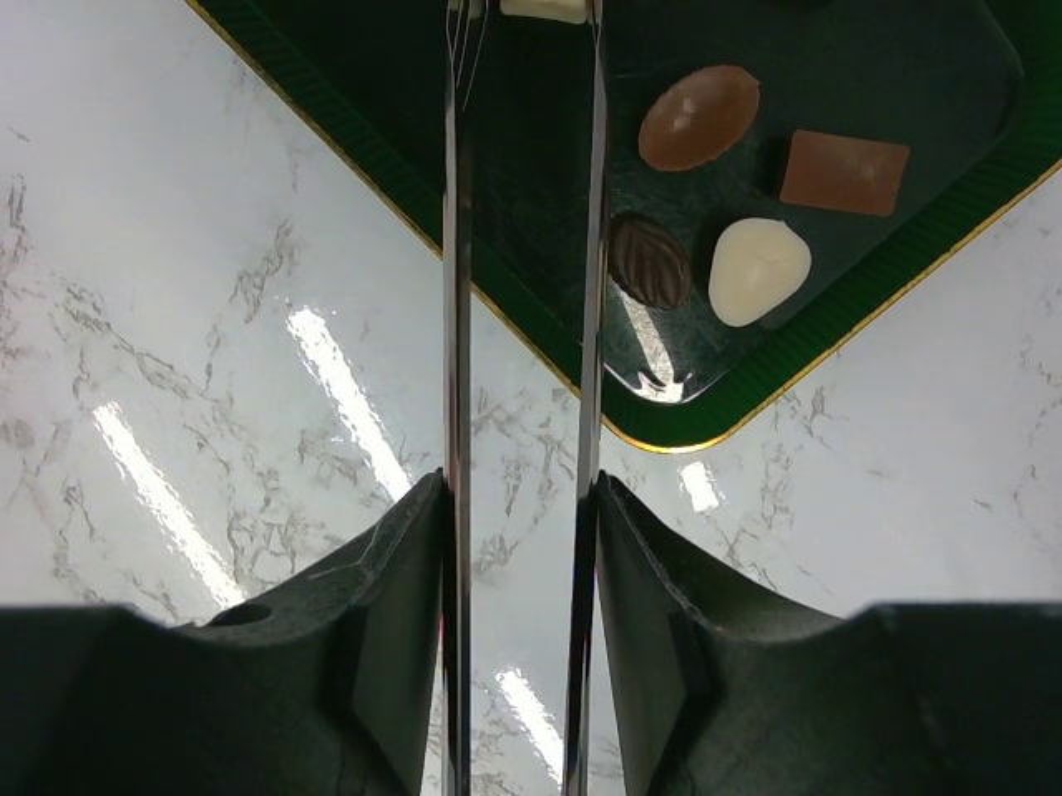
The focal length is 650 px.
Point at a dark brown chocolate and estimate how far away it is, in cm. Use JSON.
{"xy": [647, 256], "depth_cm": 20.7}
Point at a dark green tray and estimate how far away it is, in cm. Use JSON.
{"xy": [322, 25], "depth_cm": 20.0}
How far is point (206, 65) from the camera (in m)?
0.21
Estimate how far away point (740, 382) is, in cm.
22.8
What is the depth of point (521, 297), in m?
0.22
